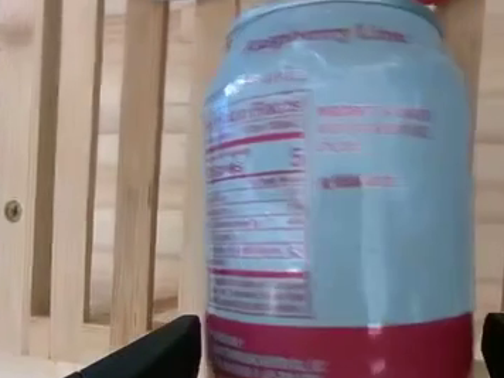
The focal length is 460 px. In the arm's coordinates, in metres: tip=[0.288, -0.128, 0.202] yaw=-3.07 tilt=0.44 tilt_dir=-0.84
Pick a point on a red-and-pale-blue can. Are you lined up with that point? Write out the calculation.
Red-and-pale-blue can: at (340, 228)
Where the gripper would land: (346, 328)
Offset right in the image ~ 0.006 m
Offset up in the image ~ 0.023 m
Image right, in the arm's axes = (cos(yaw), sin(yaw)) = (cos(-3.07), sin(-3.07)) = (-0.997, -0.072)
Image up, in the arm's axes = (-sin(yaw), cos(yaw)) = (0.072, -0.997)
Move = offset right * image right + offset up * image up = 0.006 * (-0.997, -0.072) + 0.023 * (0.072, -0.997) = (-0.004, -0.023) m
Goal = tip + move = (0.288, -0.128) + (-0.004, -0.023) = (0.284, -0.151) m
Length of the move = sqrt((-0.004)**2 + (-0.023)**2) = 0.023 m
Lined up (within 0.02 m)? 0.023 >= 0.02, so no
